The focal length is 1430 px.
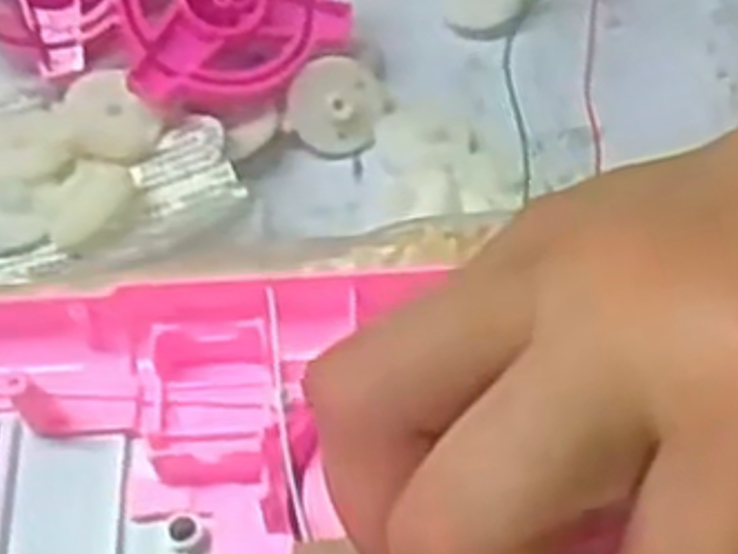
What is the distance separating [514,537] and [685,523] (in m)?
0.025

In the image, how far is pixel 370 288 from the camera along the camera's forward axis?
282 millimetres

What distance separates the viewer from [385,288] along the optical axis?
0.282 m

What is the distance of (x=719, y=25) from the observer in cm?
36.6

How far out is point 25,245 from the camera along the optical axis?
0.343 meters

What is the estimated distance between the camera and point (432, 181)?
336 mm

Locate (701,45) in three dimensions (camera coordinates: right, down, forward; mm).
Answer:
(85, -60, 363)

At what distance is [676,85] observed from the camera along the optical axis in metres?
0.358

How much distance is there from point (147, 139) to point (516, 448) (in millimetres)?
185

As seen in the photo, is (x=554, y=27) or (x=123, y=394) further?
(x=554, y=27)

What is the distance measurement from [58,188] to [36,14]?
4.6 centimetres

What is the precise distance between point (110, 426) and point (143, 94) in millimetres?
95

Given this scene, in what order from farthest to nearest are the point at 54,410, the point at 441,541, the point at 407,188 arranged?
the point at 407,188 → the point at 54,410 → the point at 441,541

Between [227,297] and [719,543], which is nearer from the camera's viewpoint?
[719,543]

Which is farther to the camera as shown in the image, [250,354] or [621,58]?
[621,58]

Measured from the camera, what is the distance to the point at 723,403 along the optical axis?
190 millimetres

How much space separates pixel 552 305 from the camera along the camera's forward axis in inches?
8.10

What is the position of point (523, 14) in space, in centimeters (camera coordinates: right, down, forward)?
(4.0, -6.8, 37.3)

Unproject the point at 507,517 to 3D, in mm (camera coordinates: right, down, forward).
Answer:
(18, 32, 188)

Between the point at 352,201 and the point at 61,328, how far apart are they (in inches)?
3.38

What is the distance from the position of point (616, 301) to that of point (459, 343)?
2.4 cm

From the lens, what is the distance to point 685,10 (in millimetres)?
370

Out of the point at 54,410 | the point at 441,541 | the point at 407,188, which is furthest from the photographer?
the point at 407,188
